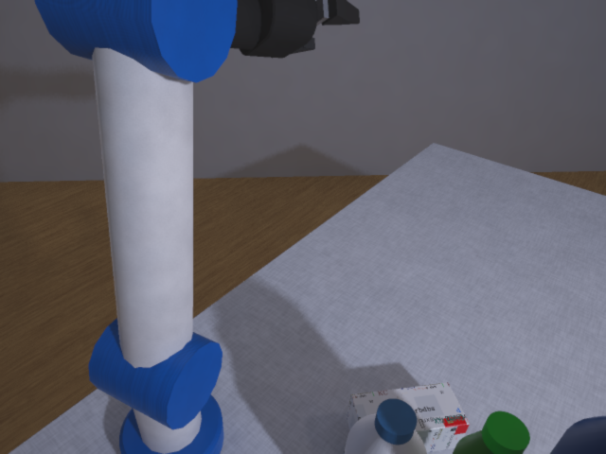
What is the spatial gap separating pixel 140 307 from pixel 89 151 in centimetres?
245.9

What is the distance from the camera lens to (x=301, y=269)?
0.714 meters

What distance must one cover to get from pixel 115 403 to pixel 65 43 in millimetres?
400

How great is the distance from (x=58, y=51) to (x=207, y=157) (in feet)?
2.950

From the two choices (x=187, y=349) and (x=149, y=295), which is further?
(x=187, y=349)

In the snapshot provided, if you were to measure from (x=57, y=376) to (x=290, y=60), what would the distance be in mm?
1804

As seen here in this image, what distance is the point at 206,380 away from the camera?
397 millimetres

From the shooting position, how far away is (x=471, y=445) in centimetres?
34.0

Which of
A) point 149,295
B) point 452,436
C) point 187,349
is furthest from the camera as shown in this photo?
point 452,436

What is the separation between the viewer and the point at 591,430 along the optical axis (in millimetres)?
234

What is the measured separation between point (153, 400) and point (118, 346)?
0.183 ft

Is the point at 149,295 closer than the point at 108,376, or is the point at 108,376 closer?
the point at 149,295

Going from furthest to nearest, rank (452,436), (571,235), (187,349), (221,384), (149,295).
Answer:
(571,235), (221,384), (452,436), (187,349), (149,295)

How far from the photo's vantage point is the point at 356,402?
46.7 centimetres

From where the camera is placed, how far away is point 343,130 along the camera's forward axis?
2.601 meters

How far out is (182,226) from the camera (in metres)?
0.315

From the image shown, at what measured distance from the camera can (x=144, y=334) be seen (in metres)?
0.341

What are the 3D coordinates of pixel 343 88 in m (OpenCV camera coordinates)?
(0.226, -0.777, 2.456)

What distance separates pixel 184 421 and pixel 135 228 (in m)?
0.186

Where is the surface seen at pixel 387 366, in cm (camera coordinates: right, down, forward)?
(10.9, 18.0, 56.4)

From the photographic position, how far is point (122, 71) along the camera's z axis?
253mm

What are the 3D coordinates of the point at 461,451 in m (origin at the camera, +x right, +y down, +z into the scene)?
(0.126, 0.178, 0.347)

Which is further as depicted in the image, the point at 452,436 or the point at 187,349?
the point at 452,436
